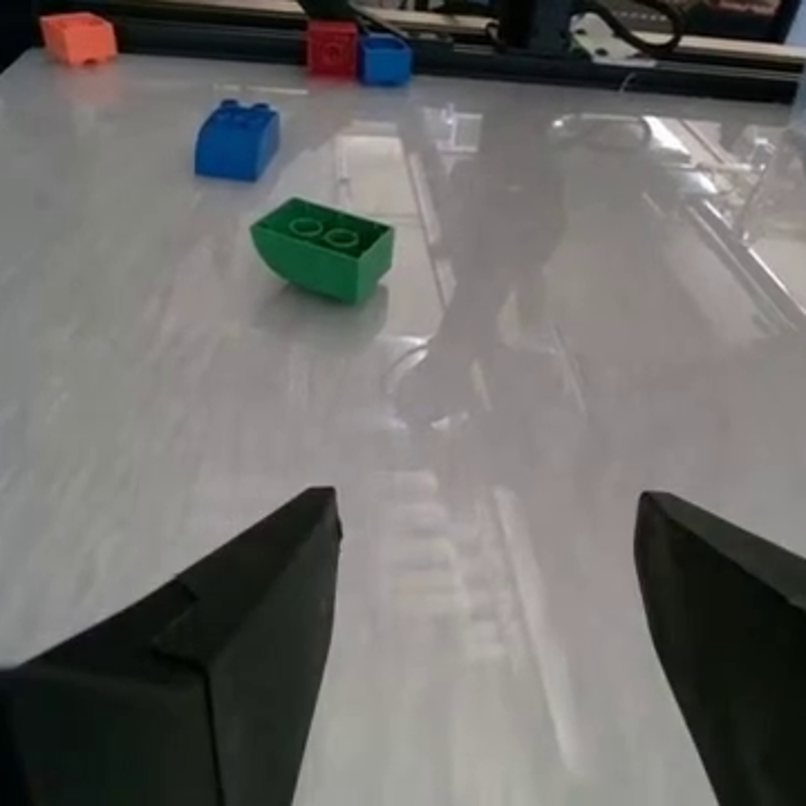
1. With the gripper opened to 7 centimeters, will the green block at pixel x=323, y=249 fit between the fingers? Write 1 for yes and 0 for no.
1
2. Determine the length of the green block at pixel x=323, y=249. Give it in centimetres.
5.4 centimeters.
3. How far from the camera would you say the blue block at pixel x=233, y=139 is? Give it in centimetres.
35.2 centimeters.
